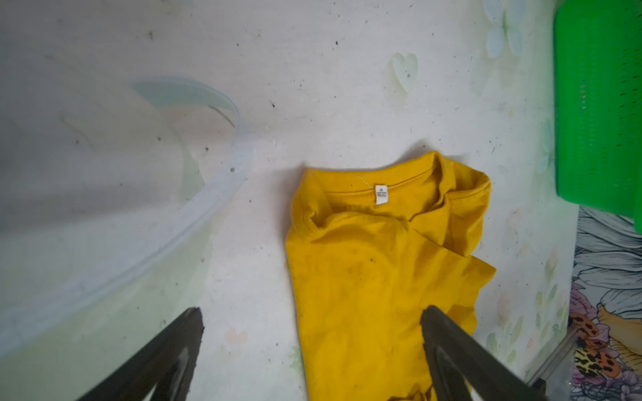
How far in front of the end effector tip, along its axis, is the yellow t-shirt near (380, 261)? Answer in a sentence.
Projected onto the approach axis, the distance from the fingertips to the yellow t-shirt near (380, 261) comes to 85 millimetres.
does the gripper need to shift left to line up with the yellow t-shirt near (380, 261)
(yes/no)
no
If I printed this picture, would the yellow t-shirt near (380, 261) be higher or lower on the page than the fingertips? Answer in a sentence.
The yellow t-shirt near (380, 261) is higher in the picture.
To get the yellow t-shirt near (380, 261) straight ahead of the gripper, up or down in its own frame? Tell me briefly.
It's down in the gripper's frame.
